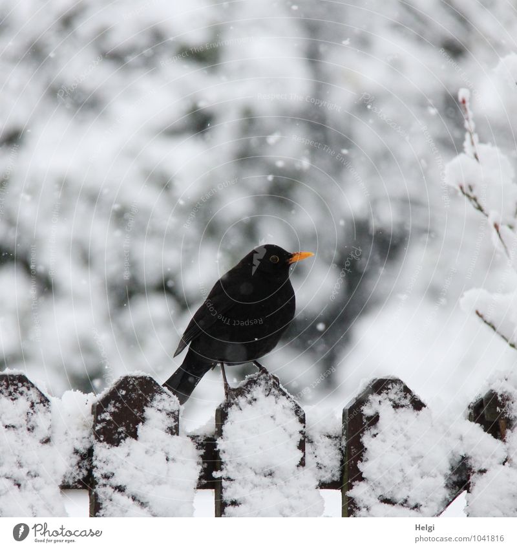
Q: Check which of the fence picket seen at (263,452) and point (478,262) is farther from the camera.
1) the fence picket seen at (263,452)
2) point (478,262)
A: 2
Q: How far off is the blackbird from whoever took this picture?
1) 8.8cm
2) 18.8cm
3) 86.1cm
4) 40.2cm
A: 3
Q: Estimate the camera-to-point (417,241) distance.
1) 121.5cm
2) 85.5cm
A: 1
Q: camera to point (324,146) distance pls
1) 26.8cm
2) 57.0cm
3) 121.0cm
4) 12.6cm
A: 3
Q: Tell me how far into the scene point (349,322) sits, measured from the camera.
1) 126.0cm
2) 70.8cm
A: 1
